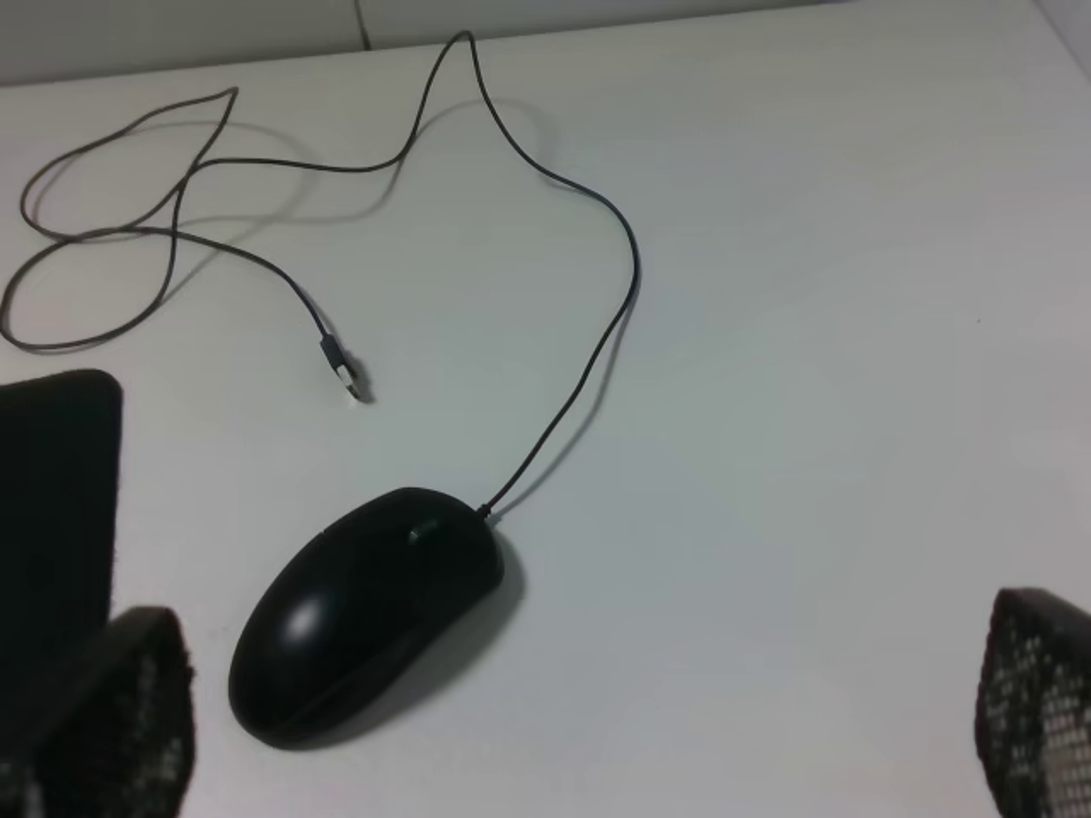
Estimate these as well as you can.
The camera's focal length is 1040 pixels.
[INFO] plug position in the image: (346,372)
